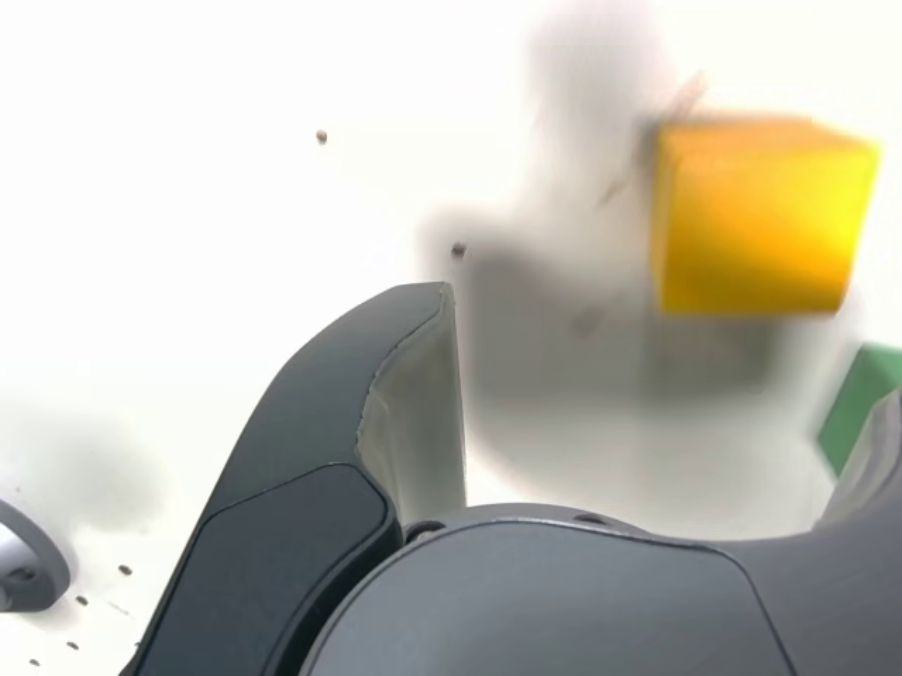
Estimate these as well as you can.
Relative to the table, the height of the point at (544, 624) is 141mm.
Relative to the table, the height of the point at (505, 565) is 135mm.
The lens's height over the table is 174mm.
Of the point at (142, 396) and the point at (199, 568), the point at (199, 568) is higher.
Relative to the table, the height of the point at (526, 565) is 135mm.
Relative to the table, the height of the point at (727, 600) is 136mm.
